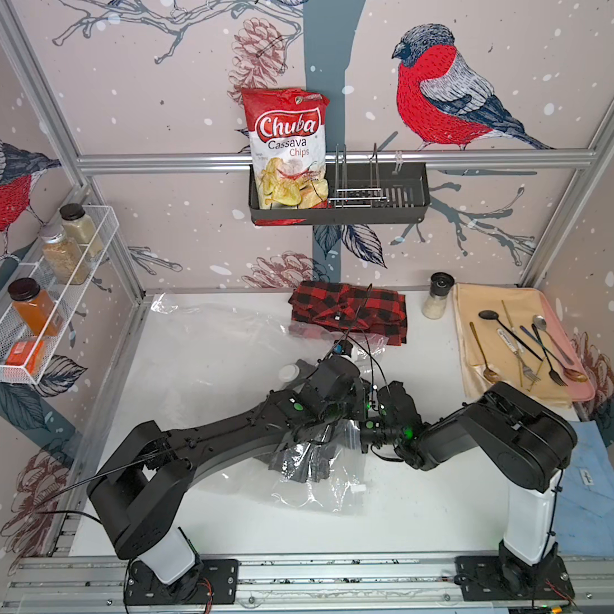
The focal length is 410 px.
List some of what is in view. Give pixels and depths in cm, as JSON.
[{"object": "spice jar black lid", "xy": [77, 224], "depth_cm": 81.4}, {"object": "small orange box", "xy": [24, 352], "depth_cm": 68.5}, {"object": "black ladle spoon", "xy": [488, 315], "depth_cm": 116.3}, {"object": "iridescent spoon", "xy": [571, 374], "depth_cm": 101.9}, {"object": "glass shaker black lid", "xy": [436, 304], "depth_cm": 113.7}, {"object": "white handled fork", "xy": [507, 340], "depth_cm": 109.4}]
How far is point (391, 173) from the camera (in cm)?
95.7
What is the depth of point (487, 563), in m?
0.764
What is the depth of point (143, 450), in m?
0.459
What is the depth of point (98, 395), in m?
1.072
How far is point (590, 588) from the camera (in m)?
0.745
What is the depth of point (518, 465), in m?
0.512
